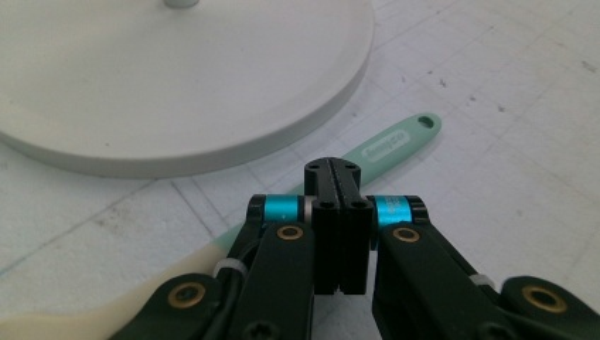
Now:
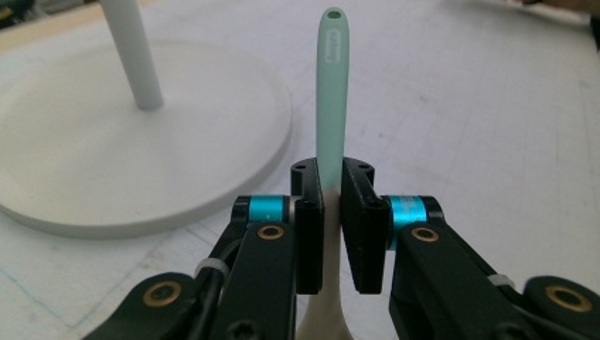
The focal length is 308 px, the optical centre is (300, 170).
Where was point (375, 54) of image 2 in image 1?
out of view
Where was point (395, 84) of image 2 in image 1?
[543, 36]
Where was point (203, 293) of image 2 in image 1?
on the gripper
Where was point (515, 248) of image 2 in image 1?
out of view
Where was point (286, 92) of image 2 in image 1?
[371, 17]
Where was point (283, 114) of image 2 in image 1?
[358, 46]
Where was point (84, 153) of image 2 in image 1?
[78, 49]
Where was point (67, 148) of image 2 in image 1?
[61, 37]
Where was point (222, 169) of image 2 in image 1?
[245, 108]
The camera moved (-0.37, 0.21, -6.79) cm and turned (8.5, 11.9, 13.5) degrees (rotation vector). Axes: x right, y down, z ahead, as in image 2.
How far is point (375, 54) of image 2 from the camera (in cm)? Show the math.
Match in image 1: out of view, so can't triangulate
Depth ≈ 33.2 cm
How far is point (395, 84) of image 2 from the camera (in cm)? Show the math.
Match in image 1: (543, 36)
Lens distortion: small
Without the rotation = (543, 36) rotated by (-8.5, -11.9, -13.5) degrees = (418, 62)
Disparity in x = 418 − 395 = 23 px
Pixels from centre = 418 − 300 = 118 px
Depth = (focal length × move right − pixels from centre × move ahead) / disparity = (308 × (-0.37) − 118 × (-6.79)) / 23 = (-113.96 − (-801.22)) / 23 = 687.26 / 23 = 29.9 cm
